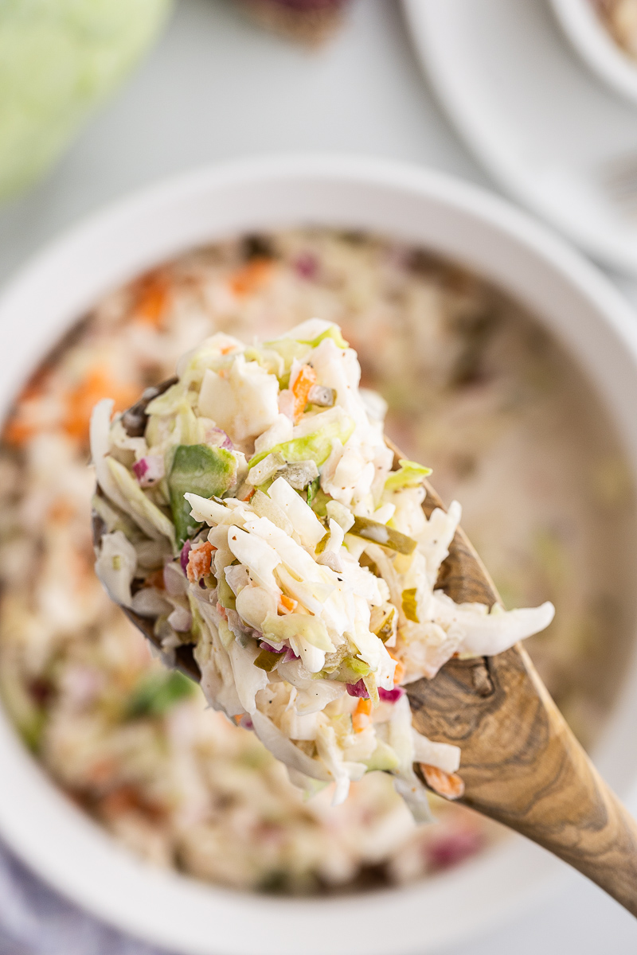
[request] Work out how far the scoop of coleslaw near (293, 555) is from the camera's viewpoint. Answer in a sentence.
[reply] The distance from the camera to the scoop of coleslaw near (293, 555) comes out to 23.3 centimetres.
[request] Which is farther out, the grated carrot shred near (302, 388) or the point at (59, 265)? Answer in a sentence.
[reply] Of the grated carrot shred near (302, 388) and the point at (59, 265), the one with the larger depth is the point at (59, 265).
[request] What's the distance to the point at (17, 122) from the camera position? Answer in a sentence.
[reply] The point at (17, 122) is at a depth of 36.2 centimetres.
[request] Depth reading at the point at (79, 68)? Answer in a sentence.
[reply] From where the picture was taken, the point at (79, 68) is about 36.3 centimetres away.
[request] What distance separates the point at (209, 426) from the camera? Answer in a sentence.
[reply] From the lens, the point at (209, 426) is about 25.1 centimetres away.
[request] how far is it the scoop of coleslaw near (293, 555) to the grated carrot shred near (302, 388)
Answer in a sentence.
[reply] The distance separating the scoop of coleslaw near (293, 555) and the grated carrot shred near (302, 388) is roughly 3.9 centimetres.
